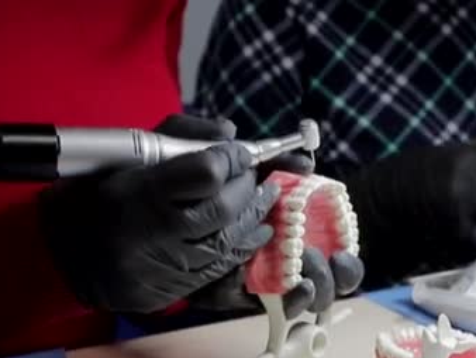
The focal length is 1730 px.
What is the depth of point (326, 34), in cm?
128.4
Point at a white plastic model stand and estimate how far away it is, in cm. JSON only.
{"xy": [293, 336], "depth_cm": 93.6}
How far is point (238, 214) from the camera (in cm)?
84.9
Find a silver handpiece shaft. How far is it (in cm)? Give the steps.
Location: (155, 148)
Edges: (59, 151), (318, 140)
Apparent size = sqrt((318 - 59)^2 + (151 - 140)^2) = 259 px
Physical size ≈ 12.5 cm
Distance from the camera = focal length * physical size / apparent size = 1730 * 12.5 / 259 = 83.5 cm
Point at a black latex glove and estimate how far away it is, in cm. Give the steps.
Location: (158, 223)
Edges: (57, 262), (273, 186)
Apparent size = sqrt((273 - 57)^2 + (262 - 186)^2) = 229 px
Physical size ≈ 11.3 cm
Distance from the camera = focal length * physical size / apparent size = 1730 * 11.3 / 229 = 85.4 cm
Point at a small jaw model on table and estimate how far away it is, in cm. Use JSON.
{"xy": [449, 357], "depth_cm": 91.7}
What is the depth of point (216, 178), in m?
0.816
